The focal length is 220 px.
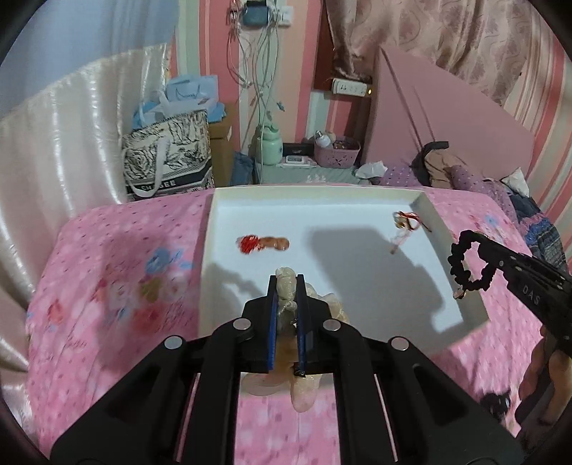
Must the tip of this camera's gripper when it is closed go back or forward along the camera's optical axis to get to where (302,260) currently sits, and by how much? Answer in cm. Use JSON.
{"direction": "forward", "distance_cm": 12.7}

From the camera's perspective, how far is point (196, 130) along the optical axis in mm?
467

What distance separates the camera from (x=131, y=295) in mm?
182

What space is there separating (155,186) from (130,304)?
1.156 feet

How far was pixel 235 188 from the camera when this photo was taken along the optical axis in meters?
0.28

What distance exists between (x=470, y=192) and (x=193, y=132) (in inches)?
28.05

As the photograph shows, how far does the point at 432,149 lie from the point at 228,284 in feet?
3.52

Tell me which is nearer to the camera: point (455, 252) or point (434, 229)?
point (455, 252)

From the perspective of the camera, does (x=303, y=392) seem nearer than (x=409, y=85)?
Yes

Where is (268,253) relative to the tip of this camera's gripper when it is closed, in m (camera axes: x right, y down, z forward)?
(-0.020, -0.006, 0.129)

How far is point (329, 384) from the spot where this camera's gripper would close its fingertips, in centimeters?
12.5

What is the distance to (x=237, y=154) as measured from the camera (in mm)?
946

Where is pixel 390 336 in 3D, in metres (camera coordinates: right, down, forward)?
(0.114, 0.117, 0.200)

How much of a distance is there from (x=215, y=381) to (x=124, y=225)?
0.31 m

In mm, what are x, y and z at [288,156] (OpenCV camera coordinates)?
(11, -321, 951)

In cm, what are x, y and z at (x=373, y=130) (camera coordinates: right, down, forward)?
(35.6, -39.8, 78.6)

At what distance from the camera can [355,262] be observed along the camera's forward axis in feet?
0.85

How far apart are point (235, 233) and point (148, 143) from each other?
1.193 feet

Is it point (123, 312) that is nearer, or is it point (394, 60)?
point (123, 312)

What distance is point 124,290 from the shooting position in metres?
0.20

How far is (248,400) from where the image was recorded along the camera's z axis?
15.4 cm

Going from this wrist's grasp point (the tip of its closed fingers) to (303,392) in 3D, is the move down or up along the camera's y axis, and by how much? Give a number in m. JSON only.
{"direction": "down", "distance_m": 0.060}

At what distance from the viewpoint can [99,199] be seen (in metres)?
0.32

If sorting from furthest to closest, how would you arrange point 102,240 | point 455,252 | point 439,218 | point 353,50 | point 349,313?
1. point 353,50
2. point 439,218
3. point 102,240
4. point 349,313
5. point 455,252

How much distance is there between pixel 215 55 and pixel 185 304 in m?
0.85

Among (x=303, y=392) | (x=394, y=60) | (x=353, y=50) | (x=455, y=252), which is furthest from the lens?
(x=353, y=50)

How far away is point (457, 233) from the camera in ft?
1.00
